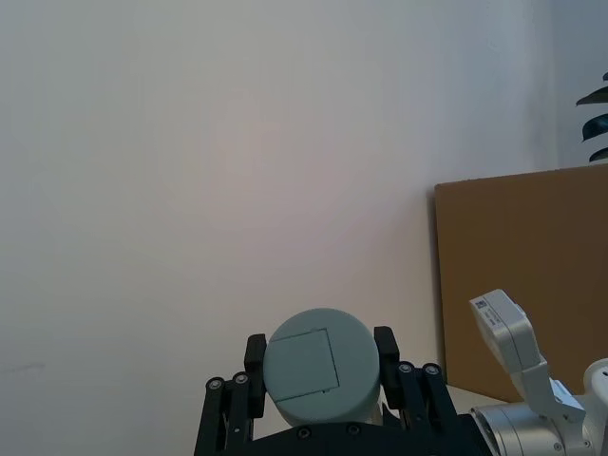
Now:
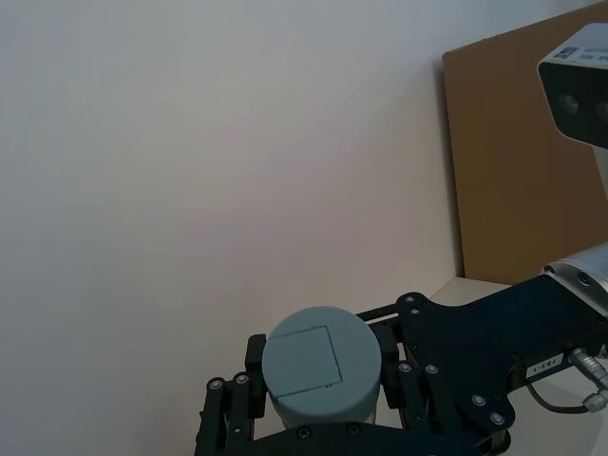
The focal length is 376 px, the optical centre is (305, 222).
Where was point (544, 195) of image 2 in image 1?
hidden
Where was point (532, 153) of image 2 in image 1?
[509, 279]
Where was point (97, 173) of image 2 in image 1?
[147, 270]
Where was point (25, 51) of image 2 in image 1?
[116, 175]
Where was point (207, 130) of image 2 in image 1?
[238, 240]
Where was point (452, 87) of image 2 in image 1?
[442, 213]
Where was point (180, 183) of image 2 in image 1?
[209, 283]
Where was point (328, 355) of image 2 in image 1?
moved
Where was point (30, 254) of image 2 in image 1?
[83, 335]
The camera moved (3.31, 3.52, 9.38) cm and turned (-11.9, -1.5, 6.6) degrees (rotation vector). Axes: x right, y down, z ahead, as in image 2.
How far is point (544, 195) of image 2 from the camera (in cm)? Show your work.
Match in image 1: hidden, so can't triangulate
Estimated depth ≈ 73.3 cm
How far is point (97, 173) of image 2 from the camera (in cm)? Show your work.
Match in image 1: (147, 270)
Lens distortion: small
Corrected for the turn = (147, 270) rotated by (11.9, 1.5, -6.6) degrees = (162, 209)
Parallax in x = 162 - 97 = 65 px
Pixels from centre = 162 - 305 = -143 px
Depth = (focal length * move right - pixels from centre * move ahead) / parallax = (376 * 3.31 - (-143) * 9.38) / 65 = (1244.56 - (-1341.34)) / 65 = 2585.9 / 65 = 39.8 cm
